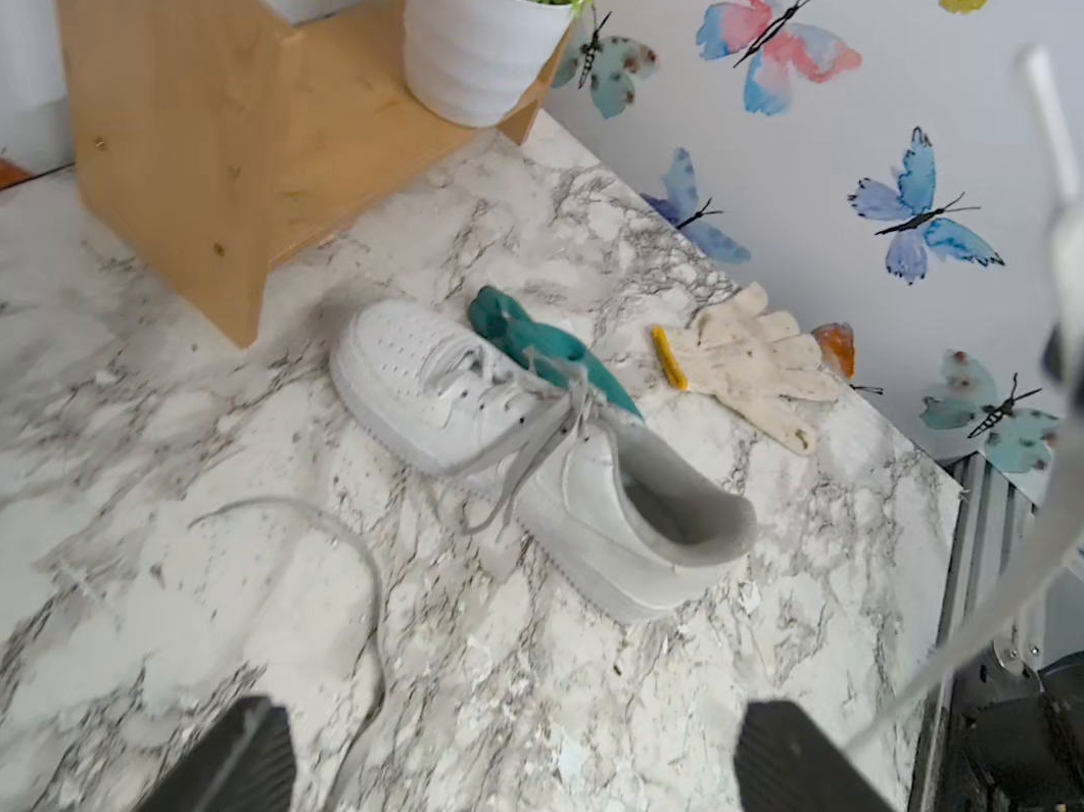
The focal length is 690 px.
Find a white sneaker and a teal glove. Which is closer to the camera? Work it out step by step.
White sneaker: at (643, 531), depth ≈ 39.3 cm
Teal glove: at (500, 319), depth ≈ 52.2 cm
Depths: 39.3 < 52.2
Closer: white sneaker
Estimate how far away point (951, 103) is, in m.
0.608
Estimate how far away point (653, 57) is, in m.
0.743
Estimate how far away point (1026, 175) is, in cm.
60.1
